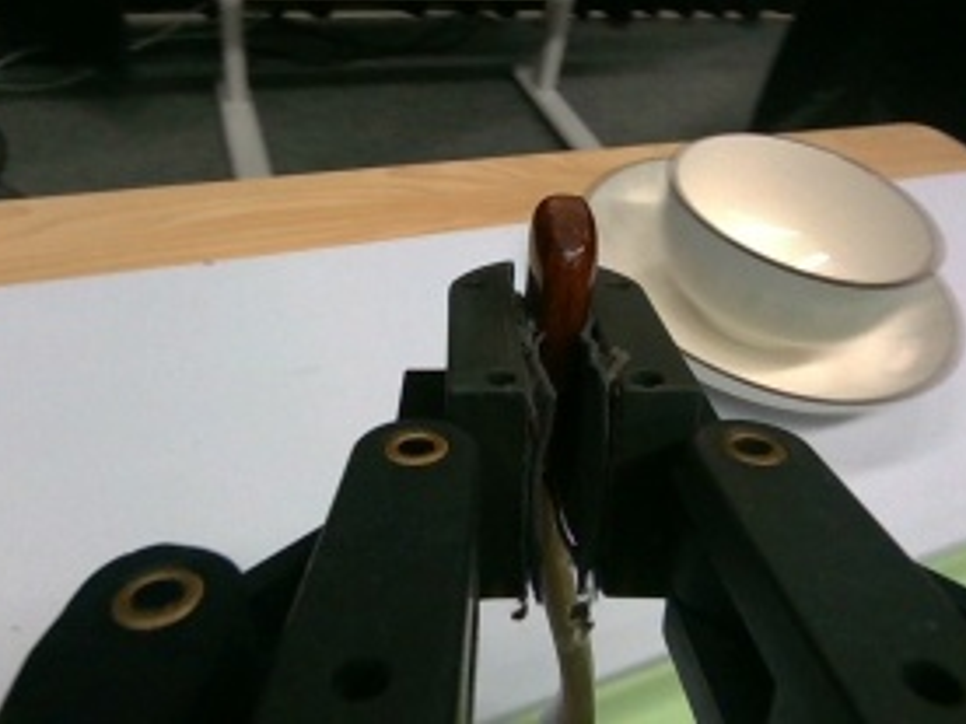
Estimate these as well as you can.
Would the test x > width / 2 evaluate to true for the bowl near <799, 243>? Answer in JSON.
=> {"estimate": "yes"}
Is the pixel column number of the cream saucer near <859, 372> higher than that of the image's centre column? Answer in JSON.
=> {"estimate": "yes"}
